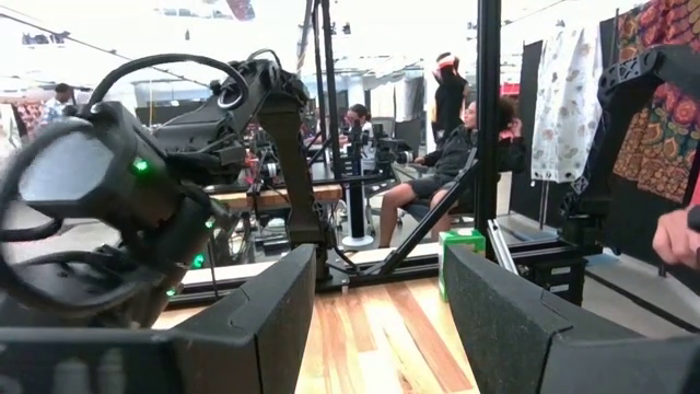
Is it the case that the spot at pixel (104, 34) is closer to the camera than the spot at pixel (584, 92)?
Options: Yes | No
No
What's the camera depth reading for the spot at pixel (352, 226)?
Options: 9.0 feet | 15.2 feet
9.0 feet
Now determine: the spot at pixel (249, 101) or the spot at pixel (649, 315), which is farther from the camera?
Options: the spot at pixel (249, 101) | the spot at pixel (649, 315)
the spot at pixel (649, 315)
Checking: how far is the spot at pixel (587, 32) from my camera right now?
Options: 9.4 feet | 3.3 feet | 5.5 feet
9.4 feet
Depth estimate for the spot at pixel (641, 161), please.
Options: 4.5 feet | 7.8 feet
7.8 feet
